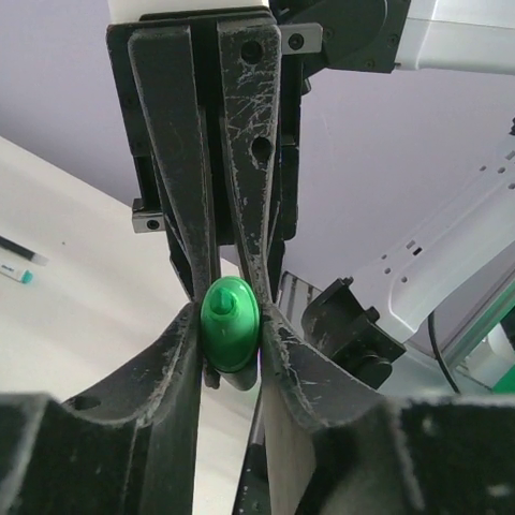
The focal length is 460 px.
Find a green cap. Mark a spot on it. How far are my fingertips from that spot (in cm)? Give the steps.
Where the fingertips would meet: pixel (231, 314), depth ~ 14.9 cm
Green cap: pixel (229, 315), depth ~ 12.0 cm
Ahead = object depth - fingertip depth = 12.0 - 14.9 = -2.9 cm
Right of the fingertips ~ 0.0 cm
Down from the fingertips ~ -0.3 cm
Total distance = sqrt(ahead**2 + right**2 + down**2) = sqrt((-2.9)**2 + 0.0**2 + (-0.3)**2) = 2.9 cm
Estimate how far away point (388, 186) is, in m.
0.682
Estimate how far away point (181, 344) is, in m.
0.107
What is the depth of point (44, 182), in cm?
64.3
